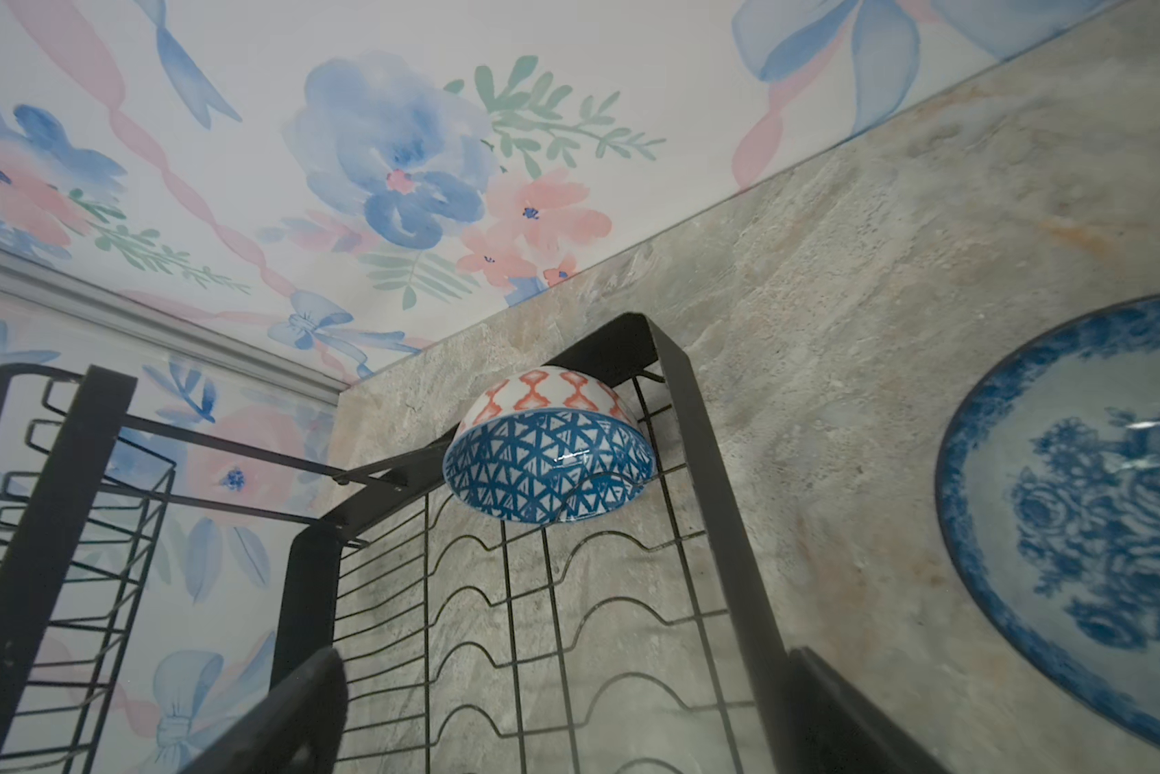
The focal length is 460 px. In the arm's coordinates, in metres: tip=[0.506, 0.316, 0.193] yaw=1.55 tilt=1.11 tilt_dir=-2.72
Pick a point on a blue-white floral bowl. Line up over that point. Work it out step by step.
Blue-white floral bowl: pixel (1100, 455)
Spot straight below the gripper: (801, 668)
Error right in the image ~ 0.119 m
Error up in the image ~ 0.062 m
Image right, in the arm's axes = (cos(yaw), sin(yaw)) = (cos(1.55), sin(1.55)) = (0.021, 1.000)
Image up, in the arm's axes = (-sin(yaw), cos(yaw)) = (-1.000, 0.021)
Move = error right * image right + error up * image up = 0.119 * (0.021, 1.000) + 0.062 * (-1.000, 0.021) = (-0.060, 0.120) m
New position = tip + move = (0.506, 0.316) + (-0.060, 0.120) = (0.446, 0.436) m
Distance to move = sqrt((-0.060)**2 + 0.120**2) = 0.134 m
Lined up before moving (within 0.02 m)? 0.134 >= 0.02, so no
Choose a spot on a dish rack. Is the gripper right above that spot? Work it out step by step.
Dish rack: pixel (560, 670)
Spot straight below the gripper: (801, 668)
Error right in the image ~ -0.142 m
Error up in the image ~ 0.000 m
Image right, in the arm's axes = (cos(yaw), sin(yaw)) = (cos(1.55), sin(1.55)) = (0.021, 1.000)
Image up, in the arm's axes = (-sin(yaw), cos(yaw)) = (-1.000, 0.021)
Move = error right * image right + error up * image up = -0.142 * (0.021, 1.000) + 0.000 * (-1.000, 0.021) = (-0.003, -0.142) m
New position = tip + move = (0.506, 0.316) + (-0.003, -0.142) = (0.503, 0.174) m
Distance to move = sqrt((-0.003)**2 + (-0.142)**2) = 0.142 m
Lined up (within 0.02 m)? 0.142 >= 0.02, so no
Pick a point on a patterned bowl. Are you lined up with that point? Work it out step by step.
Patterned bowl: pixel (551, 455)
Spot straight below the gripper: (801, 668)
Error right in the image ~ -0.106 m
Error up in the image ~ 0.111 m
Image right, in the arm's axes = (cos(yaw), sin(yaw)) = (cos(1.55), sin(1.55)) = (0.021, 1.000)
Image up, in the arm's axes = (-sin(yaw), cos(yaw)) = (-1.000, 0.021)
Move = error right * image right + error up * image up = -0.106 * (0.021, 1.000) + 0.111 * (-1.000, 0.021) = (-0.113, -0.104) m
New position = tip + move = (0.506, 0.316) + (-0.113, -0.104) = (0.393, 0.212) m
Distance to move = sqrt((-0.113)**2 + (-0.104)**2) = 0.154 m
Lined up (within 0.02 m)? 0.154 >= 0.02, so no
